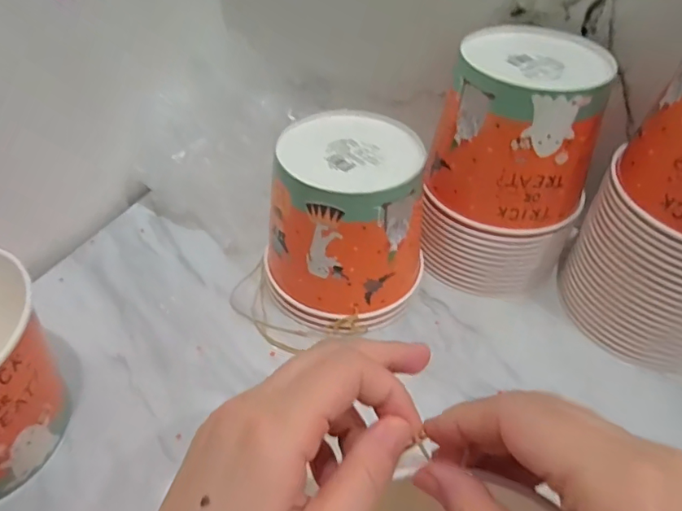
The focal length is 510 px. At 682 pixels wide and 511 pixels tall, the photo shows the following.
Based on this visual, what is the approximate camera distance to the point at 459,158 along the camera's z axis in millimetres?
465

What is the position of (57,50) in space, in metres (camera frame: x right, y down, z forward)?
(-0.276, -0.199, 0.501)

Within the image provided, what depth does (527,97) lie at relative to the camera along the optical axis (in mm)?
406

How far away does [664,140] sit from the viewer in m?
0.389

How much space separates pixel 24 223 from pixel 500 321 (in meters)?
0.522

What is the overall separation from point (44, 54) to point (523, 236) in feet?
1.599

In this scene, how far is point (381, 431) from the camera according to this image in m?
0.205

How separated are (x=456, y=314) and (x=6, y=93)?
479 millimetres

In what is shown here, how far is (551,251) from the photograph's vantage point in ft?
1.718

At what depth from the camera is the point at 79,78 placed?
53.8 cm

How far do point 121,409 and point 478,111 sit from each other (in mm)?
389

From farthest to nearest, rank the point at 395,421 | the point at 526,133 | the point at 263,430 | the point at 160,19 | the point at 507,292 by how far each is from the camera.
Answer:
1. the point at 160,19
2. the point at 507,292
3. the point at 526,133
4. the point at 395,421
5. the point at 263,430

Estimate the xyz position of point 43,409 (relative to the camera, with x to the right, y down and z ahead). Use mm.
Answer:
(-217, 113, 376)

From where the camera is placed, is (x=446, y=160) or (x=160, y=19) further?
(x=160, y=19)

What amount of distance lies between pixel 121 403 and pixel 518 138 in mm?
398

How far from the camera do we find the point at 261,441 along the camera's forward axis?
18.1 centimetres

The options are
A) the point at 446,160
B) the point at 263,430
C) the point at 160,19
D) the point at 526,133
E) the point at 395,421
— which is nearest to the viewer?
the point at 263,430

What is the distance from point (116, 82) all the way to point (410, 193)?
0.372 metres

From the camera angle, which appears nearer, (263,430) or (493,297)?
(263,430)

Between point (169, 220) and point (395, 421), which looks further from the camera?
point (169, 220)

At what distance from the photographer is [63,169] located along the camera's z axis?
1.887 feet

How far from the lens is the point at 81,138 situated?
1.890 ft

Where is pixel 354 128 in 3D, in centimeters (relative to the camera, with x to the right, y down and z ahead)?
(1.3, -11.8, 48.2)
